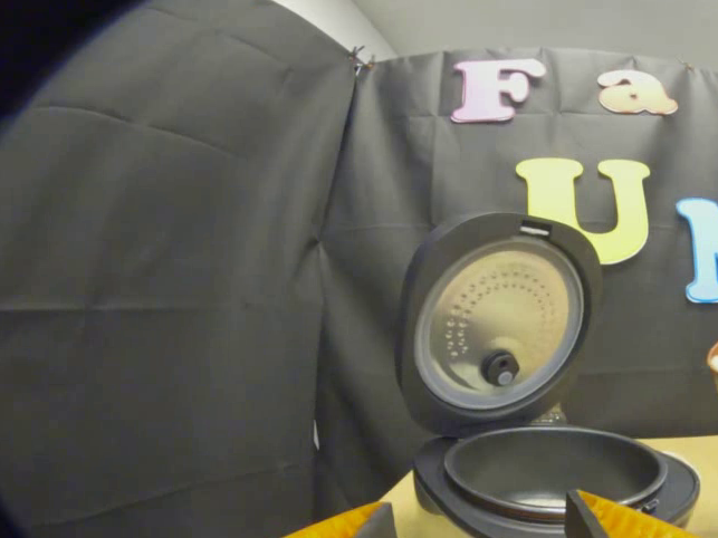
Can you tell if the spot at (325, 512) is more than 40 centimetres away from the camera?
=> Yep.
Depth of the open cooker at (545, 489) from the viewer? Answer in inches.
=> 12.6 inches.
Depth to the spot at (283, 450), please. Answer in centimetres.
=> 72.1 centimetres.
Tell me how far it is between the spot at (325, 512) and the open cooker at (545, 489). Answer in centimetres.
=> 71.9 centimetres.
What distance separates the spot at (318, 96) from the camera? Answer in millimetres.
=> 1046 millimetres.
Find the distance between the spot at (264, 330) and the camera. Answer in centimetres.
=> 78.8 centimetres.
